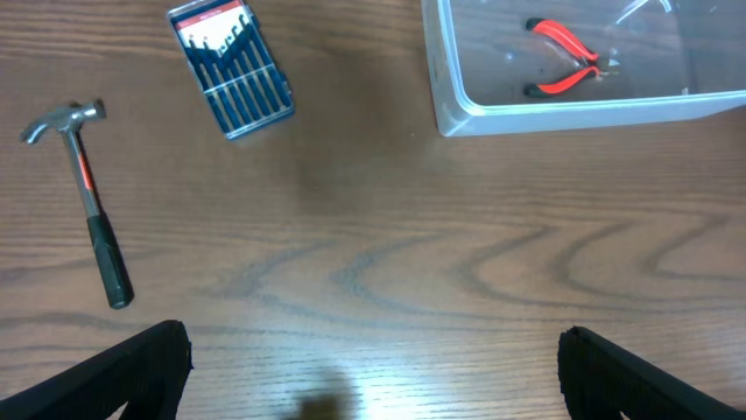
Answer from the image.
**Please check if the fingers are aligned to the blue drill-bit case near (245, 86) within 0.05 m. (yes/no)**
No.

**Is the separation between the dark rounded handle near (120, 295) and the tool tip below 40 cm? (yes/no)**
Yes.

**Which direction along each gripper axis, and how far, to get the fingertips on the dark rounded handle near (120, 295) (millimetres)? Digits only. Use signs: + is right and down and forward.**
[-215, 132, 182]

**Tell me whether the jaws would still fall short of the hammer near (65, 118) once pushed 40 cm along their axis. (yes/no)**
No.

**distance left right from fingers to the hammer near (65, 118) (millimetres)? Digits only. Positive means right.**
-274

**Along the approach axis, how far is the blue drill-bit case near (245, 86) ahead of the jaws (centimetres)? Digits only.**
29.0

